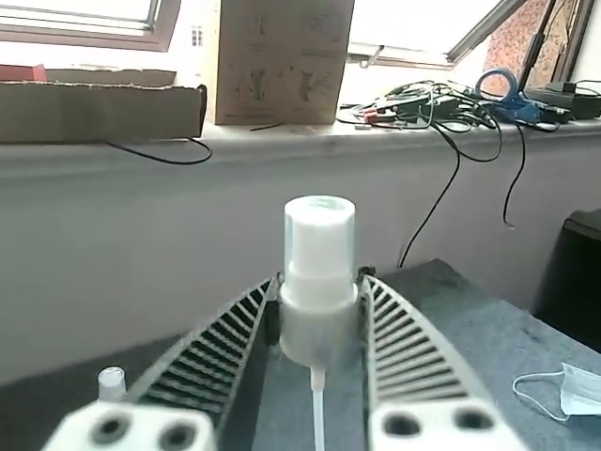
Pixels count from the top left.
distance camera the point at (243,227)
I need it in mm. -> The point at (243,227) sits about 561 mm away.
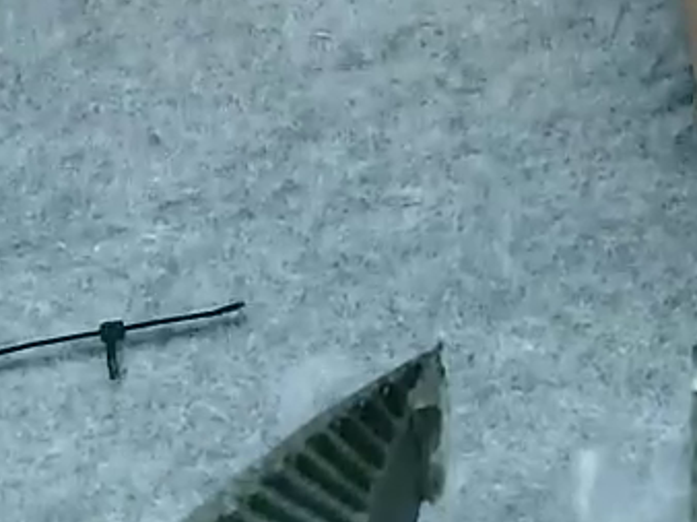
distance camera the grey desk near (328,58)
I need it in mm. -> The grey desk near (328,58) sits about 235 mm away.
